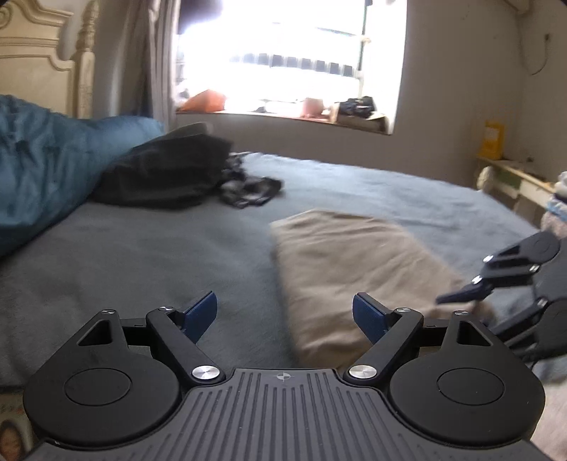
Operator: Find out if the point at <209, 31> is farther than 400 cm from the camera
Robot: nope
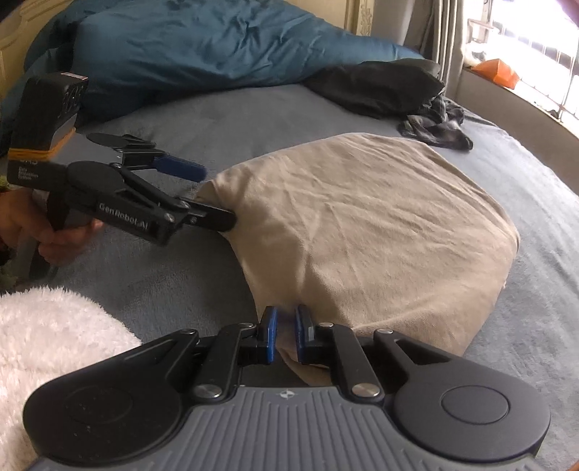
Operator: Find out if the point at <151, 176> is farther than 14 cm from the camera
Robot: yep
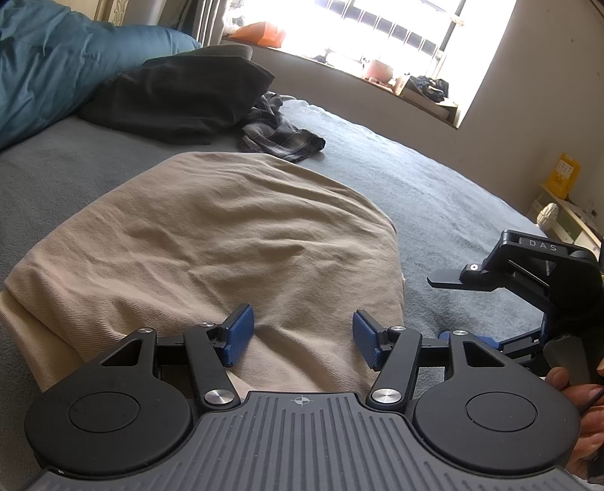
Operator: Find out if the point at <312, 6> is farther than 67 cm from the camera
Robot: yep
